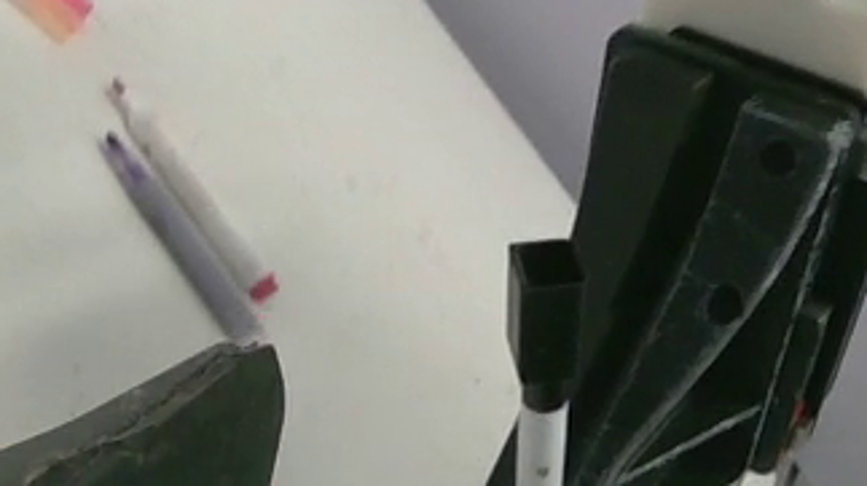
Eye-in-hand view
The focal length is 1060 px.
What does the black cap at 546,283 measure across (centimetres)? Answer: 1.2 centimetres.
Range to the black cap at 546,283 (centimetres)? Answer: 17.8 centimetres.
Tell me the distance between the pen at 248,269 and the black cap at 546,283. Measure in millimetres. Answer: 291 millimetres.
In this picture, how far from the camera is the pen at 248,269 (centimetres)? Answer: 43.7 centimetres.
